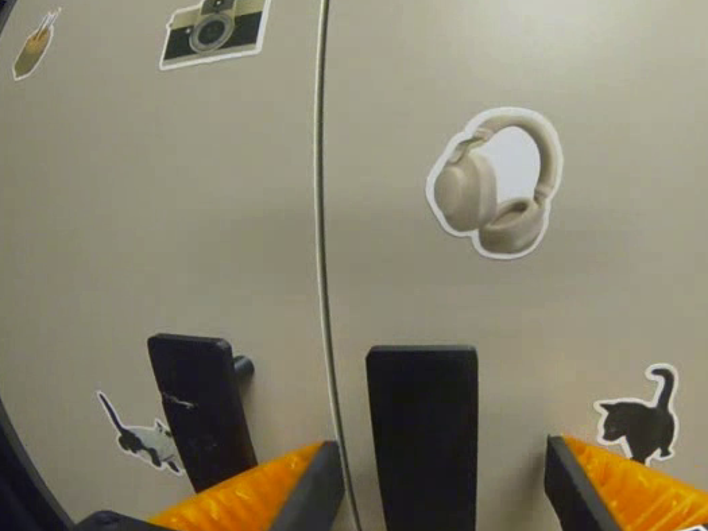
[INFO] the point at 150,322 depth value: 16.6 centimetres
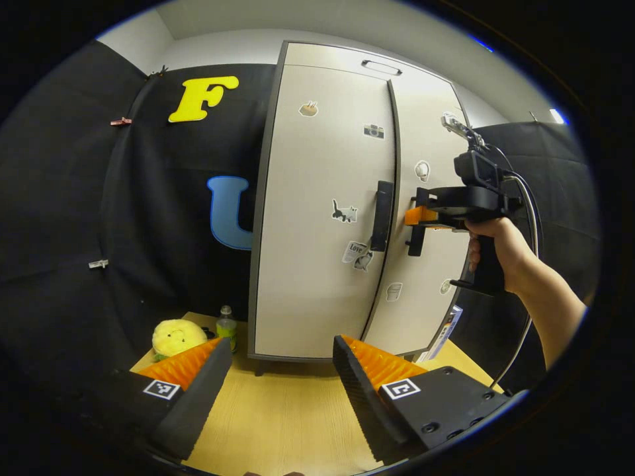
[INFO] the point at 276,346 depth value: 43.6 centimetres
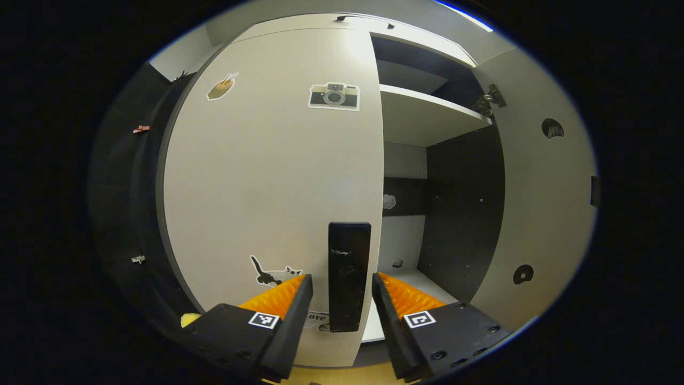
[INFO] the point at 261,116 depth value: 13.7 centimetres
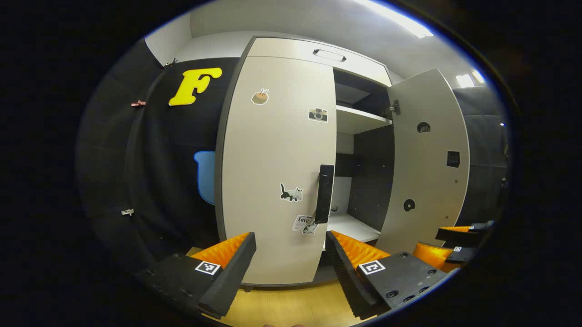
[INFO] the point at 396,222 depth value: 33.4 centimetres
